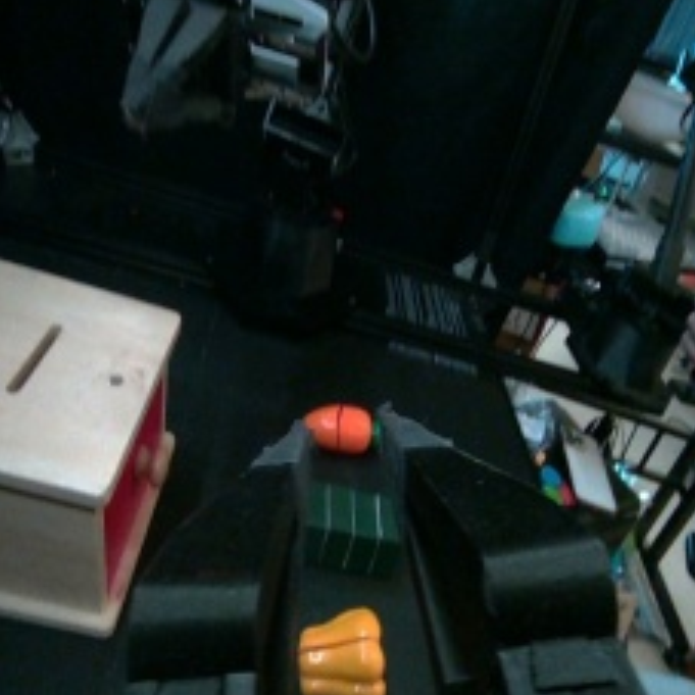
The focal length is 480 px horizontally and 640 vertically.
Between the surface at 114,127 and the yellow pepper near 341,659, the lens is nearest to the yellow pepper near 341,659.
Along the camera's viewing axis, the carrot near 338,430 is 45 centimeters out.
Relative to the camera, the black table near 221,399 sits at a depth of 47 centimeters.
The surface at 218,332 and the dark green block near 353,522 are 25 centimeters apart.
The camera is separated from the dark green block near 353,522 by 37 centimeters.
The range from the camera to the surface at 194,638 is 7 centimeters.
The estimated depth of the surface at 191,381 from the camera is 48 centimeters.
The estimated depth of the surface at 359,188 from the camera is 74 centimeters.
